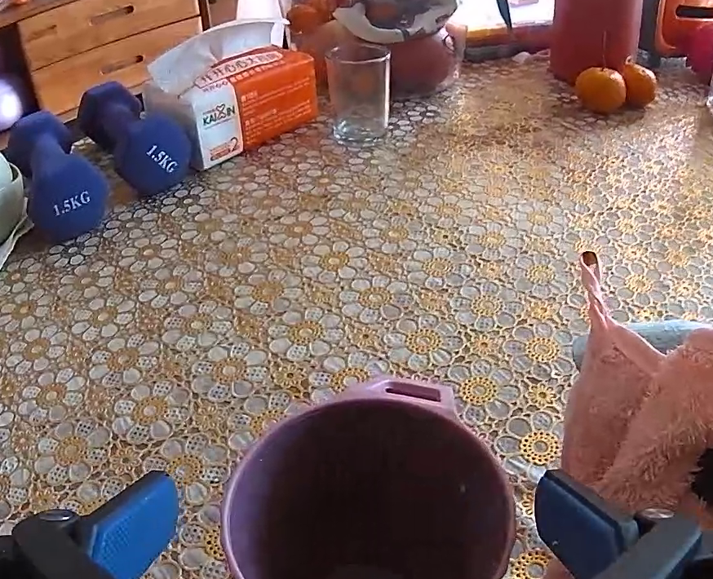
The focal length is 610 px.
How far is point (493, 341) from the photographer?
1.096 feet

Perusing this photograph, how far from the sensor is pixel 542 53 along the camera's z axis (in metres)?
0.690

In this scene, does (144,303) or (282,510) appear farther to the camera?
(144,303)

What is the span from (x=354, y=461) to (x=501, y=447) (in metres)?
0.123

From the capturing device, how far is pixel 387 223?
0.425m

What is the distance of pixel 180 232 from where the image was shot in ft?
1.413

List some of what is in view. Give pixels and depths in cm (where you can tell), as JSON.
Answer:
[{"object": "tissue box", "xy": [241, 103], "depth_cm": 48.1}, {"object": "folded pink towel", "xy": [691, 415], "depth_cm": 13.0}, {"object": "glass", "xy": [356, 91]}, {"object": "purple cup", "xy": [367, 523], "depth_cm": 19.5}, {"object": "lace-patterned table", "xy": [364, 277]}]

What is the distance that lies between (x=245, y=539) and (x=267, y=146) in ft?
1.376

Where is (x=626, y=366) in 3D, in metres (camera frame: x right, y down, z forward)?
(0.071, 0.020, 0.150)

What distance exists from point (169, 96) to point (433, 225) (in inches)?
9.47

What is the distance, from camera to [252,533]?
6.38 inches

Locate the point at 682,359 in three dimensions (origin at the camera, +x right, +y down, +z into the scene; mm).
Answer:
(79, 16, 133)

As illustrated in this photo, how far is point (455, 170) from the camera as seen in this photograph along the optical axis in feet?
1.573

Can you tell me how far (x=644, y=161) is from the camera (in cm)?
49.1

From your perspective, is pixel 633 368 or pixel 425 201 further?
pixel 425 201

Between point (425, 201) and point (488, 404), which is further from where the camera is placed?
point (425, 201)

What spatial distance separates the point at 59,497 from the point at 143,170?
26.9 centimetres

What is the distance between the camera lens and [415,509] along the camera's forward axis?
0.608 feet
